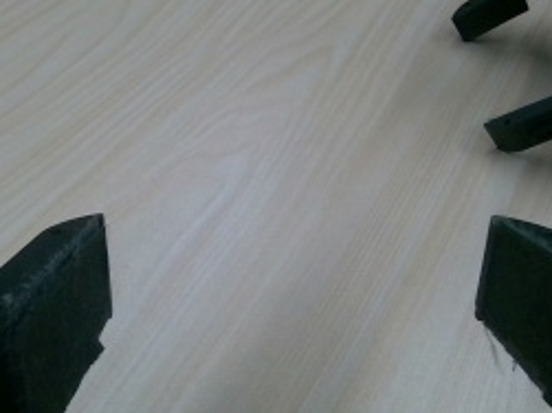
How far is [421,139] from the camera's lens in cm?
26.9

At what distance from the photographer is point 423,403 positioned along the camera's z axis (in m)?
0.188

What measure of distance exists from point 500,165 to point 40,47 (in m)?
0.272

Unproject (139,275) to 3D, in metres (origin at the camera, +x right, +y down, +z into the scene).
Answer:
(-0.059, 0.030, 0.205)

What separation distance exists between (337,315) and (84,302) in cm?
13.8

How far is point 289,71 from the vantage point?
289 mm

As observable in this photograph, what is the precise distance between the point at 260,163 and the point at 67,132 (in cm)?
10.3

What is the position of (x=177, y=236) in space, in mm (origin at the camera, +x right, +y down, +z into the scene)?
(-46, 14, 218)

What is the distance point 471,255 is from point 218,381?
0.131 m

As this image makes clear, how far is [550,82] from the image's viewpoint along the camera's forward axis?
0.306 m

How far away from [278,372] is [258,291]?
0.116ft

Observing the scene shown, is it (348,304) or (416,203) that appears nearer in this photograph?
(348,304)

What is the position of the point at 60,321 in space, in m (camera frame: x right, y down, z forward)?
(-0.035, 0.019, 0.075)

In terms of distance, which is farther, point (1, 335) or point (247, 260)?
point (247, 260)

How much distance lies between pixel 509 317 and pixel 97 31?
11.20 inches

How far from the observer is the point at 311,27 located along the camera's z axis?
31.6 cm

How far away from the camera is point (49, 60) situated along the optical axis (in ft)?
0.897

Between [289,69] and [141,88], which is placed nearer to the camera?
[141,88]

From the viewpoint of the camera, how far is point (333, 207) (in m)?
0.237

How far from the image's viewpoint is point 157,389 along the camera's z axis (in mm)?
179

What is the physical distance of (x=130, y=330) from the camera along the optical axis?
191mm

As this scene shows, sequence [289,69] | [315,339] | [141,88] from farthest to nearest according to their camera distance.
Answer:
1. [289,69]
2. [141,88]
3. [315,339]

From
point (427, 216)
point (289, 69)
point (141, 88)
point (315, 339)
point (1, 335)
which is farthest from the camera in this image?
point (289, 69)
